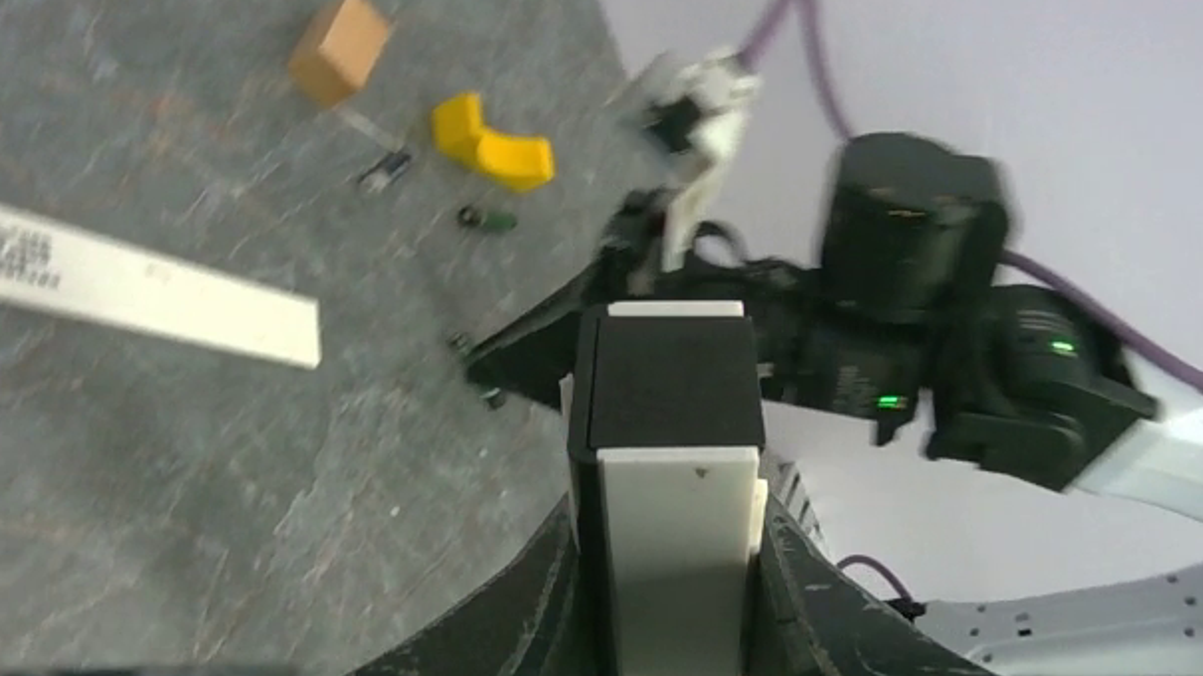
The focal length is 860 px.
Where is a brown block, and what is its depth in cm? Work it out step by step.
Position in the image: (344, 38)
Edges: (313, 21), (367, 76)
Size in pixels = sqrt((367 - 313)^2 + (76 - 21)^2) = 77 px
Actual size: about 3.2 cm
Distance from the camera = focal length * actual size / size in pixels = 860 * 3.2 / 77 = 35.7 cm
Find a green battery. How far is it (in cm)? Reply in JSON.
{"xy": [492, 221], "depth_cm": 48.0}
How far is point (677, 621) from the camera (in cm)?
12.2
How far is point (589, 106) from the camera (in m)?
0.651
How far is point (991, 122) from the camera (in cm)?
70.4
